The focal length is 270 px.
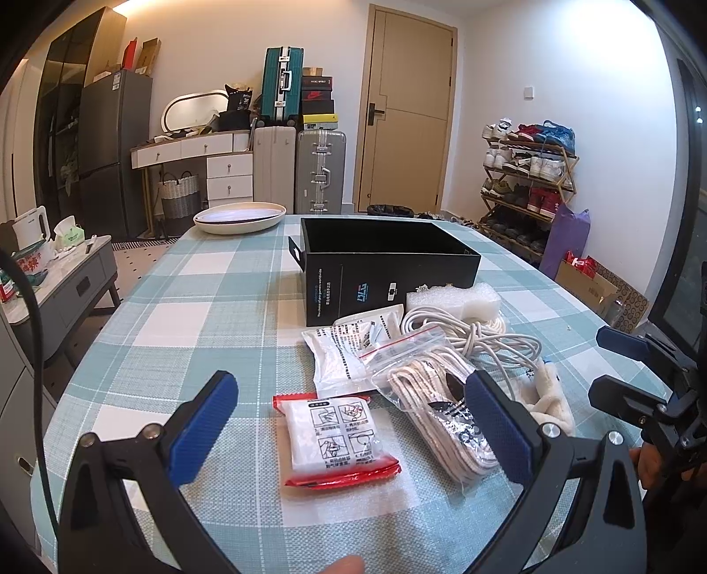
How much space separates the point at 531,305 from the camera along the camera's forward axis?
331mm

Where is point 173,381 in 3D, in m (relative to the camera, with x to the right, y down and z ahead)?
(-0.140, 0.069, 0.170)

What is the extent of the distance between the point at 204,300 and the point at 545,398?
33.6 cm

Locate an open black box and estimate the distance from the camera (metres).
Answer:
(384, 260), 0.235 metres

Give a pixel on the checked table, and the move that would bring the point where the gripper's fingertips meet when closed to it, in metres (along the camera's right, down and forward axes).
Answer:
(185,309), offset (-0.180, -0.018, 0.123)

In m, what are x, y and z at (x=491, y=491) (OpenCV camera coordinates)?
(0.086, 0.122, 0.118)

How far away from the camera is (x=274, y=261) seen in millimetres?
378

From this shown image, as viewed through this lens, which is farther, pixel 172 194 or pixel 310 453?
pixel 172 194

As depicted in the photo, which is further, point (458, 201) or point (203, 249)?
point (458, 201)

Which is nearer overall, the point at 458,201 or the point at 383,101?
the point at 383,101

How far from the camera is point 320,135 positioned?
1.634m

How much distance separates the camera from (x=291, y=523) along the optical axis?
0.101m

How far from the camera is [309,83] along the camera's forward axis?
5.122ft

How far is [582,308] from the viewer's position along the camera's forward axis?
1.106 ft

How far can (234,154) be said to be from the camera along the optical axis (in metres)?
1.589

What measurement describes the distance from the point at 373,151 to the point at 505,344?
244.6 centimetres

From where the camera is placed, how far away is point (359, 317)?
251mm

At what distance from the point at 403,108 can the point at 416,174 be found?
0.678 meters

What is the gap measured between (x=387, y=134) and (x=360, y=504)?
261.0 cm
